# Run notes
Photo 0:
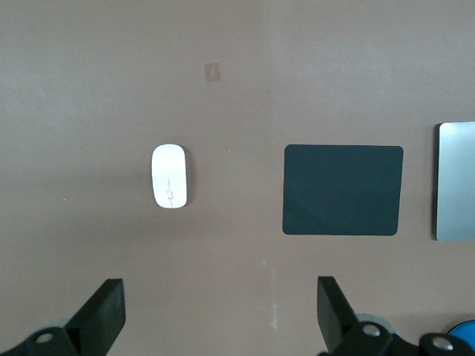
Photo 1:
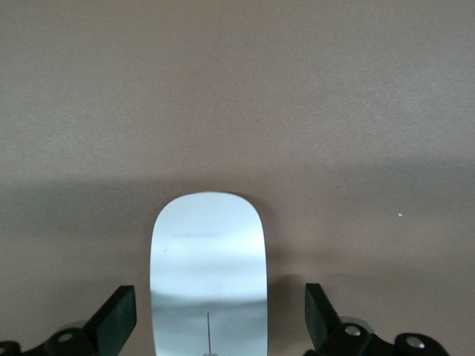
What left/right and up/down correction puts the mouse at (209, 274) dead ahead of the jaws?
Left by 0.004 m, up by 0.019 m.
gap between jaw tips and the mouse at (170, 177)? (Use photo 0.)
Approximately 0.414 m.
